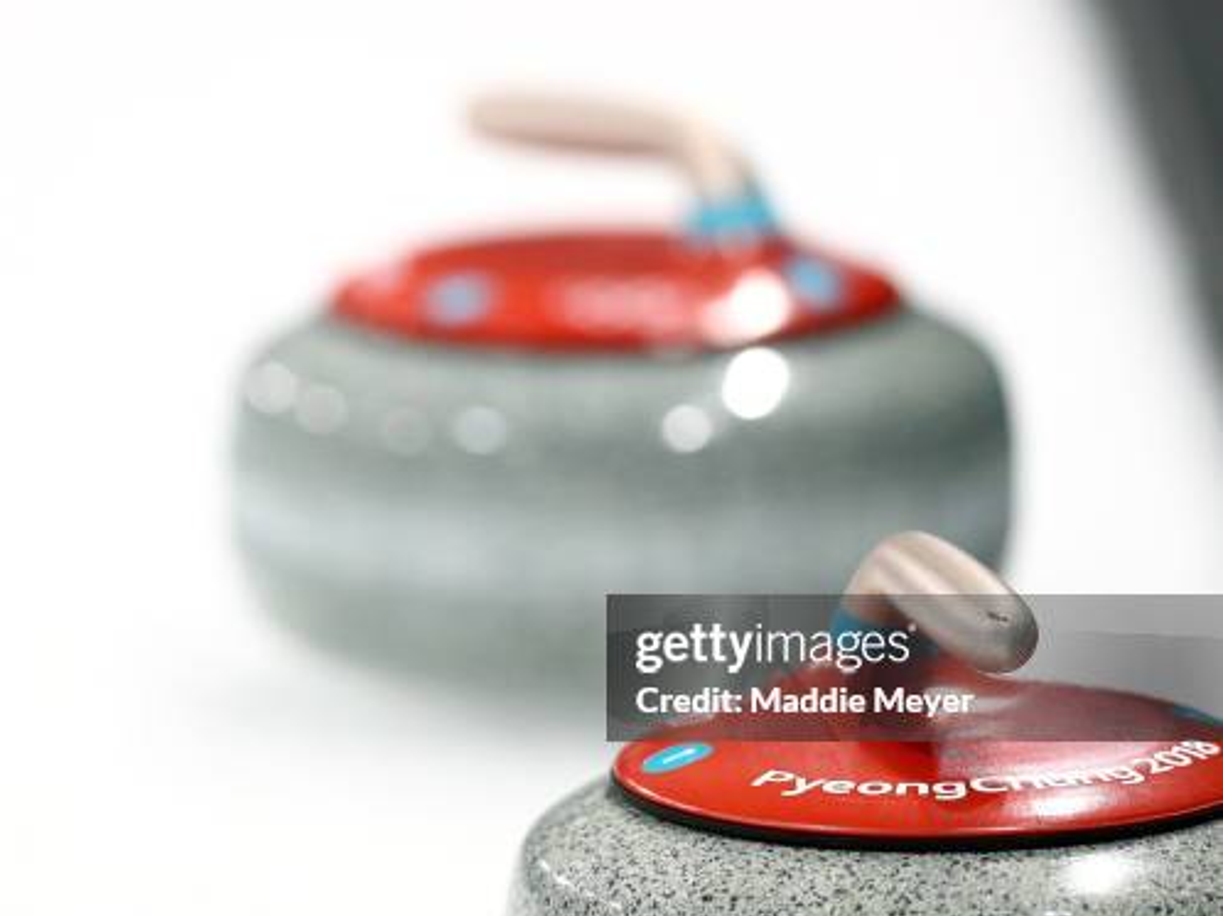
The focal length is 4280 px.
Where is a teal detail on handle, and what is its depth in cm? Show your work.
Pixel: (733, 219)
Edges: (686, 224), (772, 214)
Size in the image = √((772 - 686)² + (224 - 214)²) = 87 px
Physical size ≈ 3.2 cm
Distance = focal length · physical size / size in the image = 4280 · 3.2 / 87 = 157.4 cm
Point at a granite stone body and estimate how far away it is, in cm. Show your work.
Pixel: (595, 480)
Edges: (234, 509), (1008, 443)
Size in the image = √((1008 - 234)² + (509 - 443)²) = 777 px
Physical size ≈ 28.0 cm
Distance = focal length · physical size / size in the image = 4280 · 28.0 / 777 = 154.2 cm
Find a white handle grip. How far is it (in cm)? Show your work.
Pixel: (617, 136)
Edges: (472, 101), (747, 168)
Size in the image = √((747 - 472)² + (168 - 101)²) = 283 px
Physical size ≈ 10.7 cm
Distance = focal length · physical size / size in the image = 4280 · 10.7 / 283 = 161.8 cm
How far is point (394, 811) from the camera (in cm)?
147.9
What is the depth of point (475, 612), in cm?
154.2
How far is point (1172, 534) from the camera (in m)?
1.723
